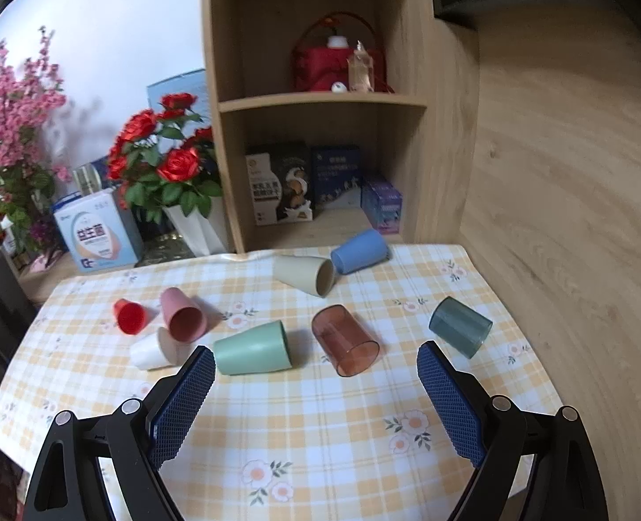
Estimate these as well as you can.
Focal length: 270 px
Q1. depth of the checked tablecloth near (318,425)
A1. 0.304 m

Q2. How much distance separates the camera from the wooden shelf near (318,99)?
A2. 0.439 m

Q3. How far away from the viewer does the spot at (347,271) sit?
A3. 0.550 m

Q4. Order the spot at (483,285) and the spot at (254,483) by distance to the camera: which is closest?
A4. the spot at (254,483)

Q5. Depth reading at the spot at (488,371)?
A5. 0.347 m

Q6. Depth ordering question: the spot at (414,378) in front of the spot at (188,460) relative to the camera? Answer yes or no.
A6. no

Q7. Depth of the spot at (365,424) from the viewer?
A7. 0.303 m

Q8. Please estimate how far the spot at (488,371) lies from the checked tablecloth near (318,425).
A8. 0.276 m

